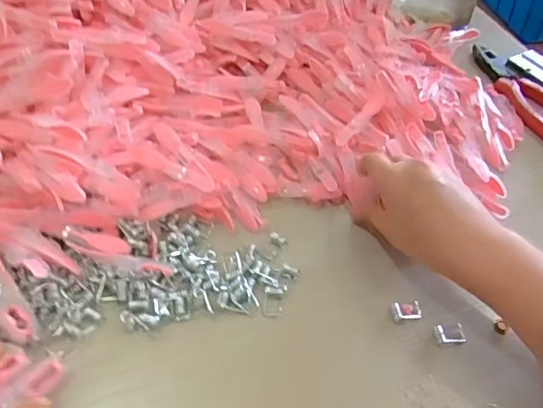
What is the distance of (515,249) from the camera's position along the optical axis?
0.30 metres

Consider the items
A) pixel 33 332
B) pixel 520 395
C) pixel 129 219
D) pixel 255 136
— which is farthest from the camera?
pixel 255 136

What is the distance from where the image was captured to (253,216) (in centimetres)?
41.8

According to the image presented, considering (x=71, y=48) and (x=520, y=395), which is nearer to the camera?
(x=520, y=395)

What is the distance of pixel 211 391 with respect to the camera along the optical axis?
33.8 cm

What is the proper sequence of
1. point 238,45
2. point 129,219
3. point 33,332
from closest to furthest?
point 33,332
point 129,219
point 238,45

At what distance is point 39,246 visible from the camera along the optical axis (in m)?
0.37

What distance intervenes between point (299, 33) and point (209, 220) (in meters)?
0.26

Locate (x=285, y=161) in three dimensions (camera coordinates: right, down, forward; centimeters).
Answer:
(1.4, -4.1, 45.9)

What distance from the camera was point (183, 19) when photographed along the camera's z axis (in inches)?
20.91

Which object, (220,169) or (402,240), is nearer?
(402,240)

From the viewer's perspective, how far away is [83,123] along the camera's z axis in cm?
43.0

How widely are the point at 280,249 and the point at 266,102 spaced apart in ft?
0.64

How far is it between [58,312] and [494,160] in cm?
40.0

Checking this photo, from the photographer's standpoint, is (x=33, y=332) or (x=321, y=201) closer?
(x=33, y=332)

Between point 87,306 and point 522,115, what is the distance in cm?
46.1

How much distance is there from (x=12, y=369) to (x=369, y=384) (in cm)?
23.0

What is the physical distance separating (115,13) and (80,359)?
35.1cm

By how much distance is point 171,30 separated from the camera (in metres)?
0.52

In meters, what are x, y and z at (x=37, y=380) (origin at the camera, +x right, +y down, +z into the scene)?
(-0.147, 0.112, 0.332)

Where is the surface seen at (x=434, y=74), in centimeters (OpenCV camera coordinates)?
(18.5, -14.7, 52.8)

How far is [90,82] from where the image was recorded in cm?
45.9

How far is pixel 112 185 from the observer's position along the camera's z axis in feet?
1.33
